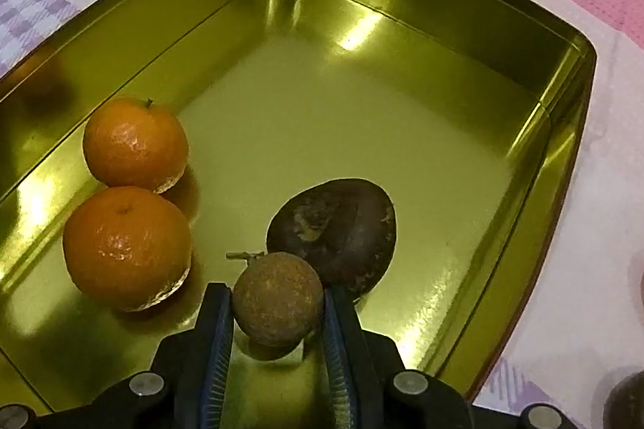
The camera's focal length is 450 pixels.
Estimate the dark brown fruit at (276, 292)'s real width, not how big it looks in the image. I need it in millimeters. -> 23
Tell me how far into the scene the dark brown fruit at (276, 292) sits, measured from the camera. I need it in millimeters. -> 111
